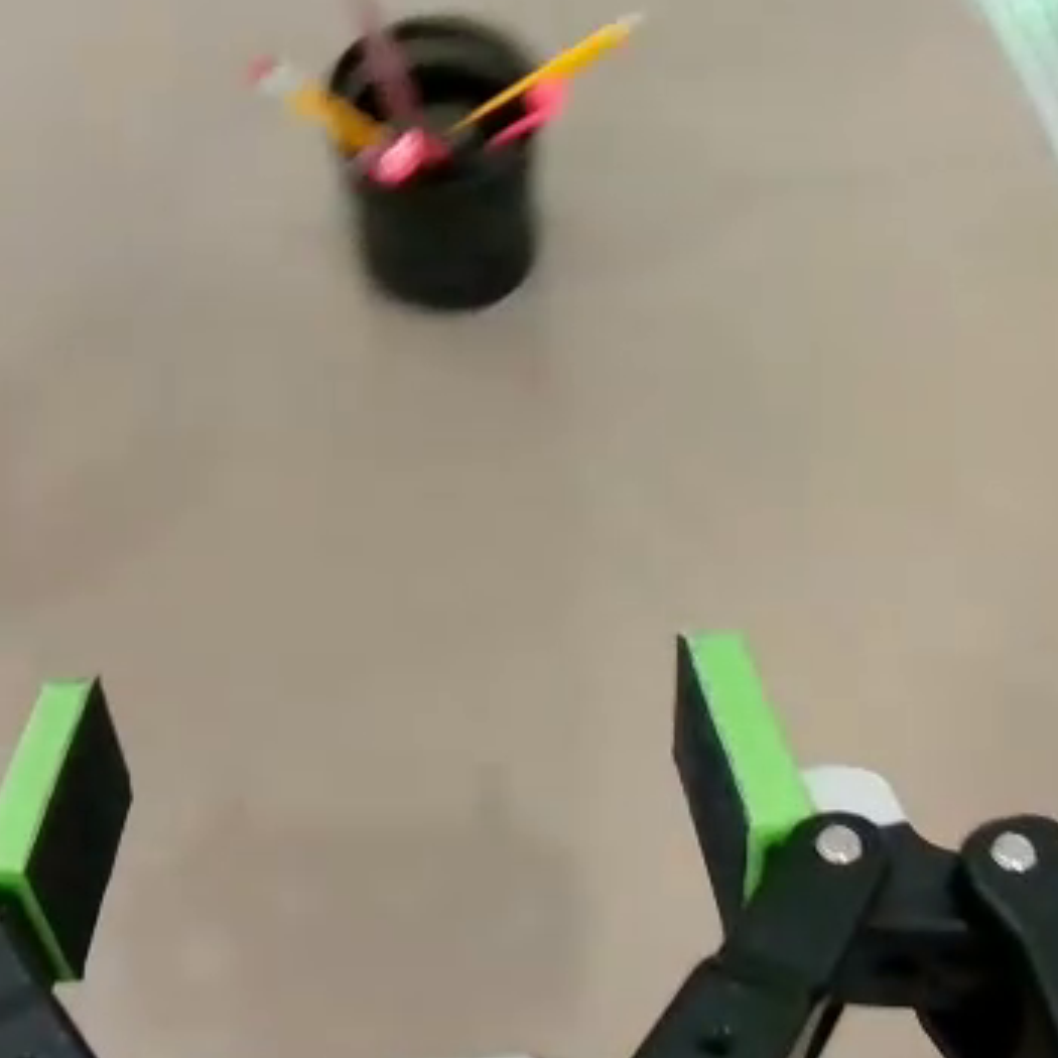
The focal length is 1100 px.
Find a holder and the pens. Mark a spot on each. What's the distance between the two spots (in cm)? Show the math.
Holder: at (445, 210), depth ≈ 39.9 cm
Pens: at (400, 161), depth ≈ 37.3 cm
Gap across the image ≈ 2.1 cm
Depth gap = 39.9 - 37.3 = 2.6 cm
Straight-line distance = sqrt(gap across the image^2 + depth gap^2) = sqrt(2.1^2 + 2.6^2) = 3.3 cm
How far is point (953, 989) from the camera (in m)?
0.09
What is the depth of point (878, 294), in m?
0.45
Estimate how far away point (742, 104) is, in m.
0.50
